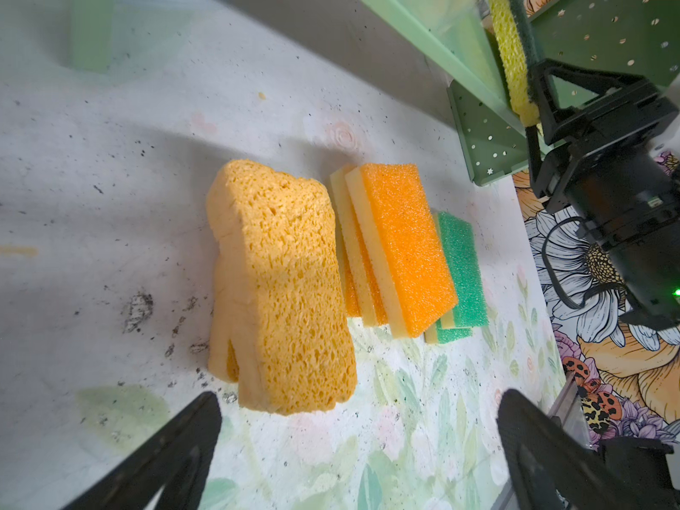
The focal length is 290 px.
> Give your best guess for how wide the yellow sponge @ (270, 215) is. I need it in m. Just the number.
0.056
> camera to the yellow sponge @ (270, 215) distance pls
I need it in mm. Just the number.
138
